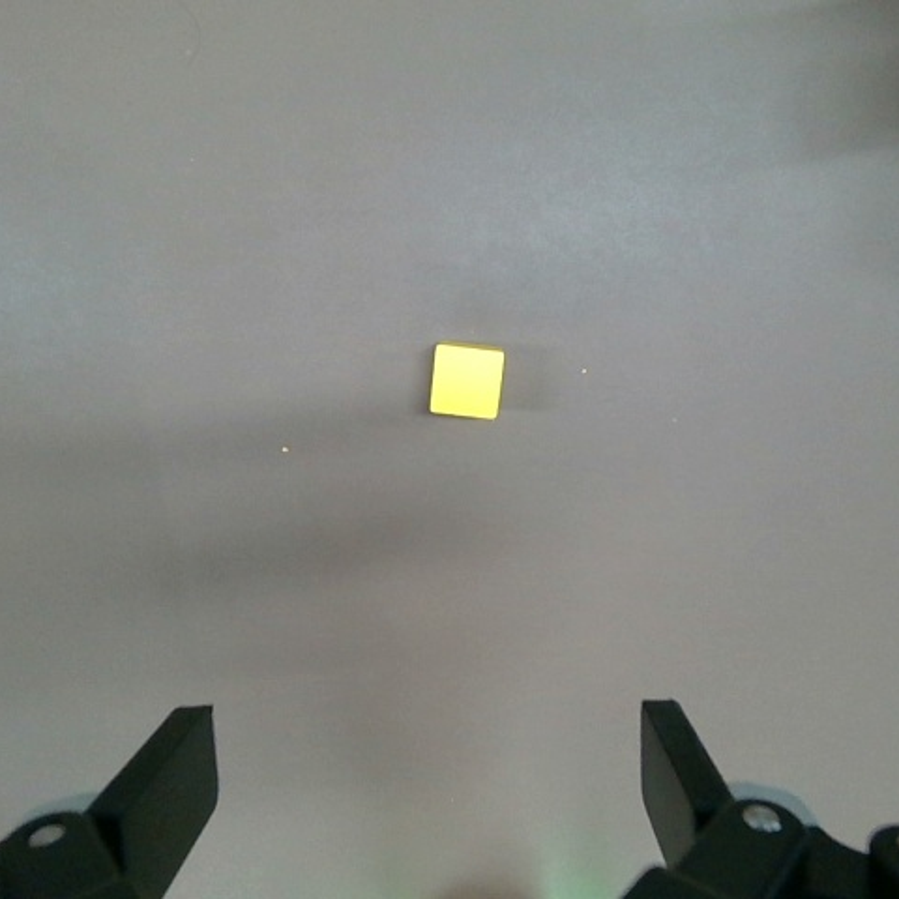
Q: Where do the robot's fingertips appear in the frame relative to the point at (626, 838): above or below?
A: above
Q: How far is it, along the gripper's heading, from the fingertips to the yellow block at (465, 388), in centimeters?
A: 36.6
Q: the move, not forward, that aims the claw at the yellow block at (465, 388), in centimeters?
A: 0.6 right, 6.4 up
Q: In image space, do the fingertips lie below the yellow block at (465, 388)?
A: yes
